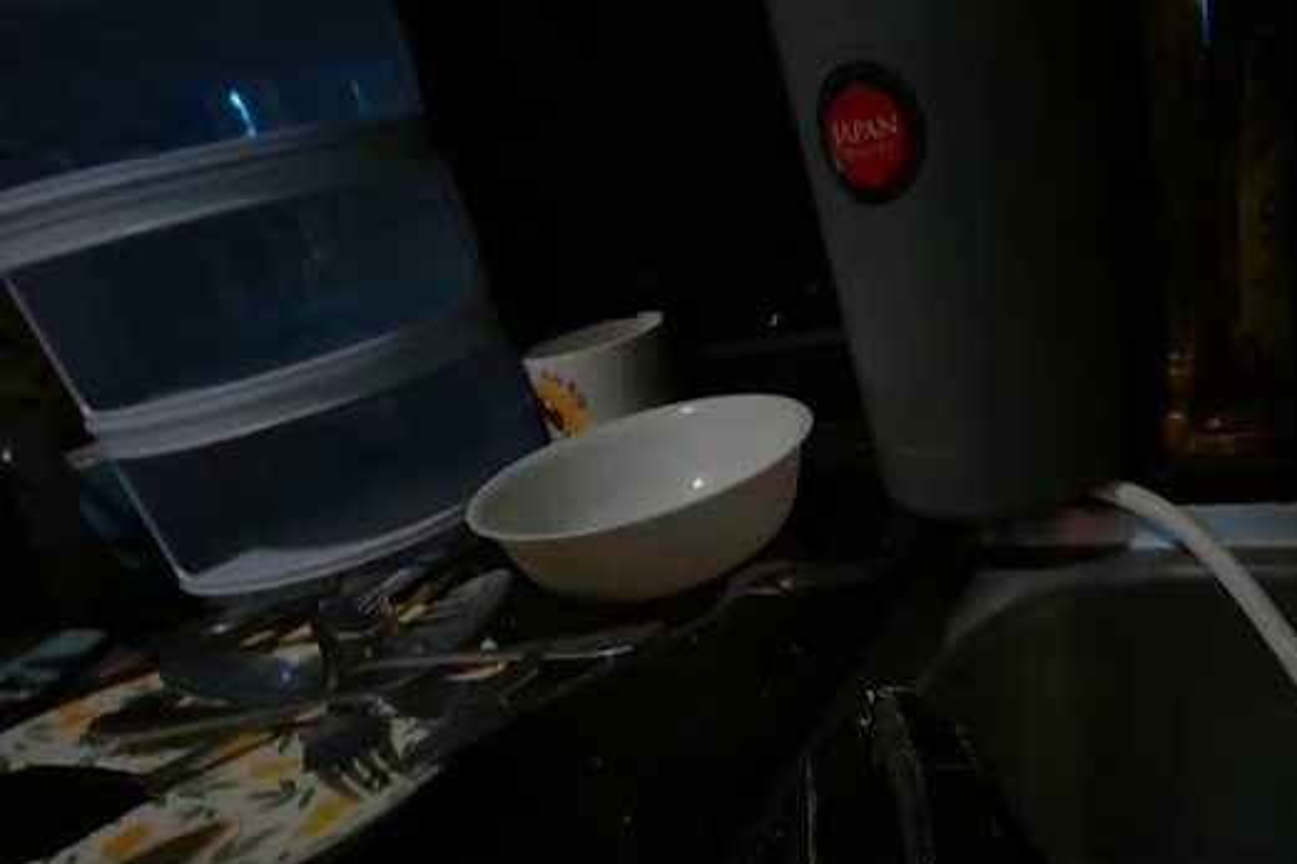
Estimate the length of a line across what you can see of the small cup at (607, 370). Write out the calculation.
Physical size ≈ 7.5 cm
Edge pixels: (536, 395), (663, 351)
Size in pixels = sqrt((663 - 536)^2 + (395 - 351)^2) = 134 px
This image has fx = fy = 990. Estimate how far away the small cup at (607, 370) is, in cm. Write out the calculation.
Depth = focal length * physical size / size in pixels = 990 * 7.5 / 134 = 55.4 cm
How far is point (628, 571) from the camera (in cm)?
39.5
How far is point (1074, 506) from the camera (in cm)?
42.7
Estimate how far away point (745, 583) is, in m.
0.392
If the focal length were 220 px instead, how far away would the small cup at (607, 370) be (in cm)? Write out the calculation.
Depth = focal length * physical size / size in pixels = 220 * 7.5 / 134 = 12.3 cm
